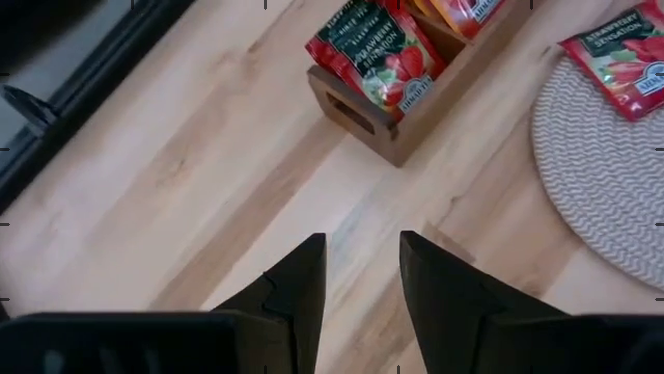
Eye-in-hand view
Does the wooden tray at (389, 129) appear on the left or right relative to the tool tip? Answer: Right
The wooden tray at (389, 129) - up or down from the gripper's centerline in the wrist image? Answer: Up
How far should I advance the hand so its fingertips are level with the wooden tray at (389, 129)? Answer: 10.0 centimeters
